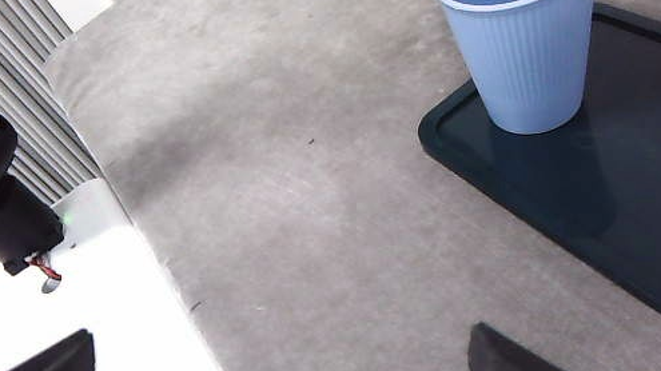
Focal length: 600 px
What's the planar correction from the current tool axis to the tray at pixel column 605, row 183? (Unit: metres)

right 0.179 metres, down 0.040 metres

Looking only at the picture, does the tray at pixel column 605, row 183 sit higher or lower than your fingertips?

higher

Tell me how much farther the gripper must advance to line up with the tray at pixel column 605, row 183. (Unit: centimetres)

approximately 21.2 centimetres

